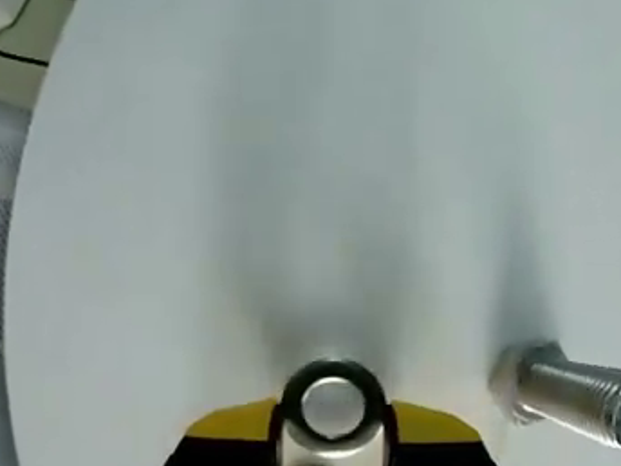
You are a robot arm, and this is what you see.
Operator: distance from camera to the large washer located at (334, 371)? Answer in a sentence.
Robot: The large washer located at (334, 371) lies at roughly 122 millimetres from the camera.
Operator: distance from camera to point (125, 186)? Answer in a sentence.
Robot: Point (125, 186) lies at roughly 153 millimetres from the camera.
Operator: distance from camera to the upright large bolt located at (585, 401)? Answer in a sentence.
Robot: The upright large bolt located at (585, 401) lies at roughly 68 millimetres from the camera.
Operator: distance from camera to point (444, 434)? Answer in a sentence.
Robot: Point (444, 434) lies at roughly 80 millimetres from the camera.
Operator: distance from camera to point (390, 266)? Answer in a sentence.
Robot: Point (390, 266) lies at roughly 133 millimetres from the camera.
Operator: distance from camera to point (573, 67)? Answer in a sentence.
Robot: Point (573, 67) lies at roughly 143 millimetres from the camera.
